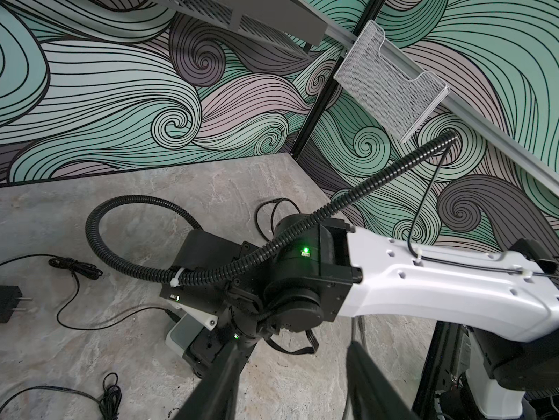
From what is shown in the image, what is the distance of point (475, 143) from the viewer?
581mm

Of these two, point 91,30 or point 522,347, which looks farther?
point 91,30

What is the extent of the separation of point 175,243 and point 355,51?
64.4 cm

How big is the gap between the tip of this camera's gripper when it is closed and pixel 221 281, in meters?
0.126

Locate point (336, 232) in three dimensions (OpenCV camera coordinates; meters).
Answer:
(0.052, 0.020, 0.211)

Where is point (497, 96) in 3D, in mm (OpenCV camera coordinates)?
(514, -251, 531)

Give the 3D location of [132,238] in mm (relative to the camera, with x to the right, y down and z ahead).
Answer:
(-262, 49, 436)

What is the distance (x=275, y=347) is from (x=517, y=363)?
32.6cm

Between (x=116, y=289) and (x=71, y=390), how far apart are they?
0.401 ft

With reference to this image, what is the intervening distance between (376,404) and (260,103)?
0.710 metres

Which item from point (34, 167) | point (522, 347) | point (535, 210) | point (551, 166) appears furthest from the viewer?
point (535, 210)

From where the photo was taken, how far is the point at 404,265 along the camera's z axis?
186mm

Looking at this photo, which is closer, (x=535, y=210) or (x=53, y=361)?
(x=53, y=361)

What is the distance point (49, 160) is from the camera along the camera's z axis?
17.57 inches

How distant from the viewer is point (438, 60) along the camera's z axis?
591mm

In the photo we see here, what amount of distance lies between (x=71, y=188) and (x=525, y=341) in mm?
660

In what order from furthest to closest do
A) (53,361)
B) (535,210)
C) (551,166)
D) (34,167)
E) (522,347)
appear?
(535,210) > (551,166) > (34,167) > (53,361) > (522,347)

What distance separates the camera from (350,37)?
2.154 ft

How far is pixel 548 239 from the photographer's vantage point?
20.73 inches

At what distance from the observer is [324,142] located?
87.3 centimetres

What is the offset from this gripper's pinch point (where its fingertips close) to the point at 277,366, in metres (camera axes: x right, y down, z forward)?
(-0.008, 0.195, 0.302)

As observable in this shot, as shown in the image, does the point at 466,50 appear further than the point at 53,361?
Yes

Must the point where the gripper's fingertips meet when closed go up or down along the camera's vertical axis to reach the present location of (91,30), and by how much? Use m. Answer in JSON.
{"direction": "up", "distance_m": 0.301}

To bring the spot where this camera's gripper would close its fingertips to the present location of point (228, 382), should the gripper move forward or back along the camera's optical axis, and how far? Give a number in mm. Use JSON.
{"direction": "back", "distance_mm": 20}

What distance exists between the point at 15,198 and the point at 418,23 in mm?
916

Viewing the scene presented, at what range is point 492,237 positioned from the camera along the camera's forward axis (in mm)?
598

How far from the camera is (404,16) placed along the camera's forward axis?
619 millimetres
